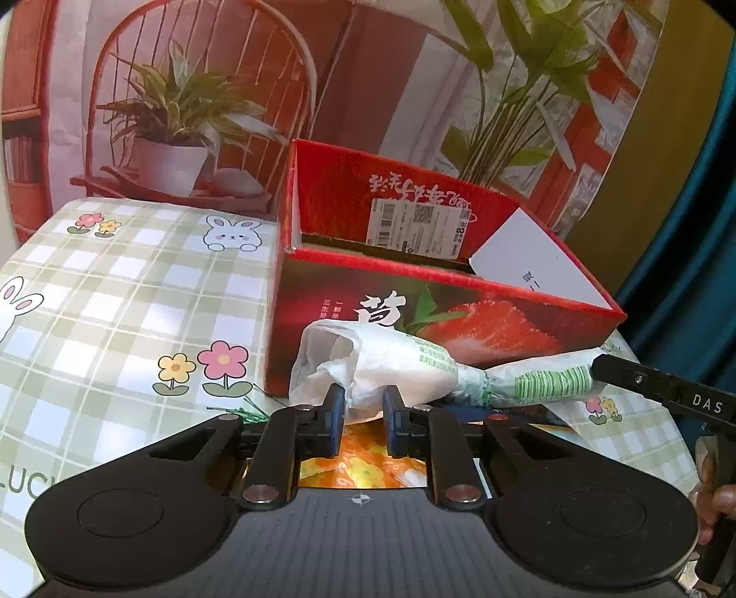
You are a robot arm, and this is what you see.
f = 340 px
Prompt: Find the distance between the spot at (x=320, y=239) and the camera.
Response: 394 millimetres or so.

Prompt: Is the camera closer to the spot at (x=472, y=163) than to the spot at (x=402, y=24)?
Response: no

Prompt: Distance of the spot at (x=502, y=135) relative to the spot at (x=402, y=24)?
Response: Looks like 230 millimetres.

